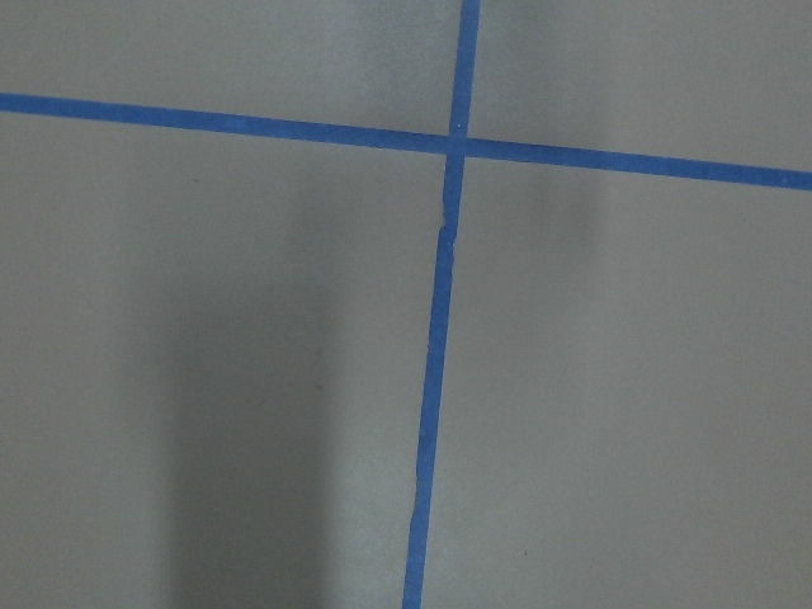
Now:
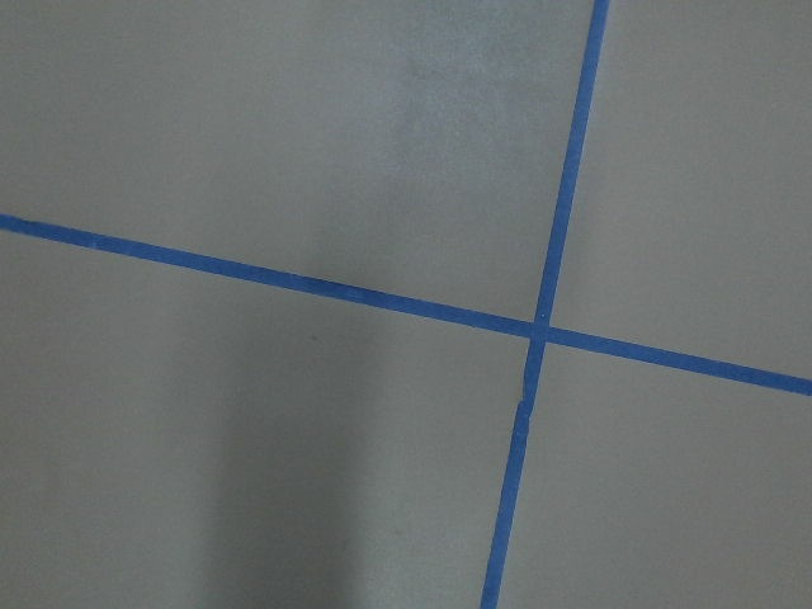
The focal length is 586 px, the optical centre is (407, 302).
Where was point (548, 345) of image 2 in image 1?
[467, 160]
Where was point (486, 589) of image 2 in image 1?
[423, 432]
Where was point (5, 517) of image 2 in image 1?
out of view
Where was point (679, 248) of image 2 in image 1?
[610, 31]
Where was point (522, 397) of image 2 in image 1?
[443, 222]
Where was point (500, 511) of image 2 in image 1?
[431, 349]
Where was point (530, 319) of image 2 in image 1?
[445, 131]
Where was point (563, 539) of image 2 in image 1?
[503, 371]
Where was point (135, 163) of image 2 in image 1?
out of view
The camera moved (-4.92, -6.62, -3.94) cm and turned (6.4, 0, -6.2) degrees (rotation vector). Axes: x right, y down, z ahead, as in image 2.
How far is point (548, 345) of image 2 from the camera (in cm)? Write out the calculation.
In image 1: (467, 160)
Lens distortion: small
Without the rotation = (467, 160) rotated by (-6.4, 0, 6.2) degrees = (477, 235)
Disparity in y = 235 − 345 = -110 px
Pixels from centre = 235 − 302 = -67 px
Depth = (focal length × move down − pixels from centre × move ahead) ÷ disparity = (586 × (-6.62) − (-67) × (-3.94)) ÷ (-110) = (-3879.32 − 263.98) ÷ (-110) = -4143.3 ÷ (-110) = 37.7 cm
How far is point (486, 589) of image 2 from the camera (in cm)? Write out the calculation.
In image 1: (423, 432)
Lens distortion: small
Without the rotation = (423, 432) rotated by (-6.4, 0, 6.2) degrees = (405, 504)
Disparity in y = 504 − 589 = -85 px
Pixels from centre = 504 − 302 = 202 px
Depth = (focal length × move down − pixels from centre × move ahead) ÷ disparity = (586 × (-6.62) − 202 × (-3.94)) ÷ (-85) = (-3879.32 − (-795.88)) ÷ (-85) = -3083.44 ÷ (-85) = 36.3 cm
